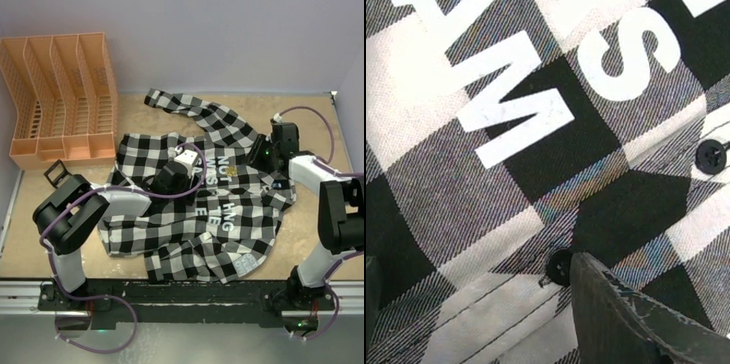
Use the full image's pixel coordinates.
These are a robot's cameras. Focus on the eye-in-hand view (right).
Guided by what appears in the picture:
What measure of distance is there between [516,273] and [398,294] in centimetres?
3.9

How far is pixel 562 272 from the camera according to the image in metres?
0.156

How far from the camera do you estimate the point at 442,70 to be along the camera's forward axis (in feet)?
0.490

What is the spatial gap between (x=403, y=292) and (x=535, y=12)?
105 mm

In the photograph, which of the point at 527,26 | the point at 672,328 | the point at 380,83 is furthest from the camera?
the point at 527,26

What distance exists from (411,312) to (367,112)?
67mm

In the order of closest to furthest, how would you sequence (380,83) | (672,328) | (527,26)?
(672,328)
(380,83)
(527,26)

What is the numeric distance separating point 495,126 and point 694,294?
0.304 ft

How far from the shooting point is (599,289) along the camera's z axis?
11.3 centimetres

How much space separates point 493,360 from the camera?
15.5cm

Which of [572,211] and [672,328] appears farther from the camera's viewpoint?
[572,211]

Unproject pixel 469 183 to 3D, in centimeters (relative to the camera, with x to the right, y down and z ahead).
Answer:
(-2.5, 0.0, 14.7)

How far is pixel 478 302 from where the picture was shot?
154 millimetres

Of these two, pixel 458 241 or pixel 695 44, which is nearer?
pixel 458 241

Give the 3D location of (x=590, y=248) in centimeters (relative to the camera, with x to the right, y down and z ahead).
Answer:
(1.4, 2.2, 16.0)

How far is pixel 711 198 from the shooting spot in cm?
17.4

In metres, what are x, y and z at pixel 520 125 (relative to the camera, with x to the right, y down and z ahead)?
(-0.010, -0.019, 0.157)

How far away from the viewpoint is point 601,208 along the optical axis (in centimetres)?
16.1

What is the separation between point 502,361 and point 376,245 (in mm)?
57

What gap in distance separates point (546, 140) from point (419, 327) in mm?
75

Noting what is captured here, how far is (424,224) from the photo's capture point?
0.497 feet

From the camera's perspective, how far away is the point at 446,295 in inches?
6.03
